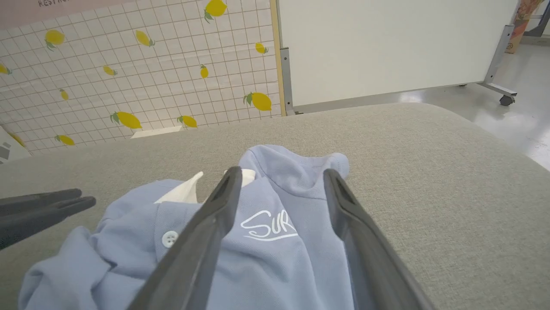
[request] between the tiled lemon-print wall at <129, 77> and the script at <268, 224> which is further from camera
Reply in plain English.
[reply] Comparing the script at <268, 224> and the tiled lemon-print wall at <129, 77>, the more distant object is the tiled lemon-print wall.
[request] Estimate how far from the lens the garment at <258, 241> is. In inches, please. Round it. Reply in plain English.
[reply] Relative to the camera, the garment at <258, 241> sits at a depth of 7 in.
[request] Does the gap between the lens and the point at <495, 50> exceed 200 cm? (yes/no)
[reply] No.
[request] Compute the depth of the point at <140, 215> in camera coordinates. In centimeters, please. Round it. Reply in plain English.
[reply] Looking through the camera, the point at <140, 215> is about 16 cm away.
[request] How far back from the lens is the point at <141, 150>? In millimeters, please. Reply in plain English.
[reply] From where the picture was taken, the point at <141, 150> is about 389 mm away.
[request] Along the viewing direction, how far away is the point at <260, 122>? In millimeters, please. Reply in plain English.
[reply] In camera coordinates, the point at <260, 122> has a depth of 444 mm.
